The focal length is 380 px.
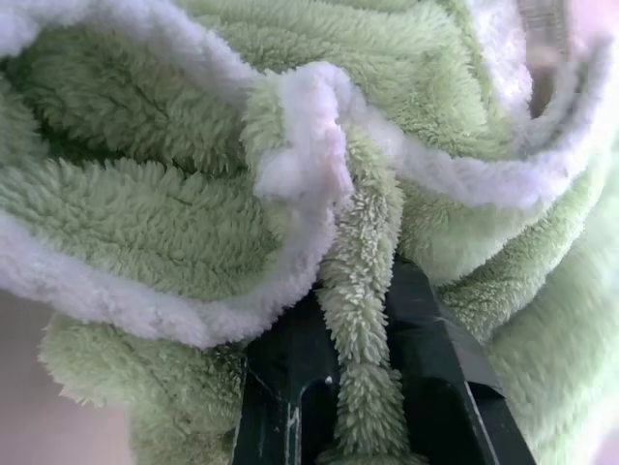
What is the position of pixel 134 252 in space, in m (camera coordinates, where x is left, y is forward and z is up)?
(0.028, 0.062, -0.003)

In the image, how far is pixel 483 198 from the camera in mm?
73

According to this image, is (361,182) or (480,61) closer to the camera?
(361,182)

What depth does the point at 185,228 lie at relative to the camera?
0.066 metres

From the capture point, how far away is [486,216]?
7.5 centimetres

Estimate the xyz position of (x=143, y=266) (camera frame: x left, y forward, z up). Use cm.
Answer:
(2.6, 6.2, -0.6)

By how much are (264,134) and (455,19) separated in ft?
0.172

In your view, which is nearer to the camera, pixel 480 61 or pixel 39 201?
pixel 39 201

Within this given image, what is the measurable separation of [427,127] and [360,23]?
24 mm

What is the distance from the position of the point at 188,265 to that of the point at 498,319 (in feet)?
0.208

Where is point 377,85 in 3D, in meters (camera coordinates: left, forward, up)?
(-0.014, 0.072, 0.028)

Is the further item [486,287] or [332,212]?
[486,287]

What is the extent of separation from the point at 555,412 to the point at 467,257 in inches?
1.40

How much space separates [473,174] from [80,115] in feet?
0.233

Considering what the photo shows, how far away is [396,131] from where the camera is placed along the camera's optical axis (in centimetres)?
7.5

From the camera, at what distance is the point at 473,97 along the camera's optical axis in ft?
0.263

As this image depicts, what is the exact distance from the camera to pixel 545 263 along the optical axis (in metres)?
0.083

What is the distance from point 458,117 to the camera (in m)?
0.078

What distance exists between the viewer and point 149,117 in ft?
0.217

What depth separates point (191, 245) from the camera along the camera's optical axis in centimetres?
6.5

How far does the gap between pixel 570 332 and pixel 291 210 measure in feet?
0.223
